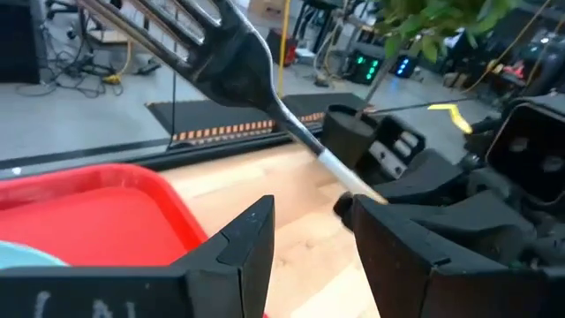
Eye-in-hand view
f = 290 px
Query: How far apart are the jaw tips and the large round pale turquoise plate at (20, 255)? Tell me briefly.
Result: About 25.0 cm.
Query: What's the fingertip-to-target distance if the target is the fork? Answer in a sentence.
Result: It measures 6.1 cm.
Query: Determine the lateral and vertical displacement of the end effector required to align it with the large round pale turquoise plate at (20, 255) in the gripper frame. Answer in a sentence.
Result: You'd move 21.7 cm left and 8.9 cm down.
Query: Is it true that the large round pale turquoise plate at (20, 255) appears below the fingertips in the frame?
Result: Yes.
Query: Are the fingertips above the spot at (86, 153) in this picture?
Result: No.
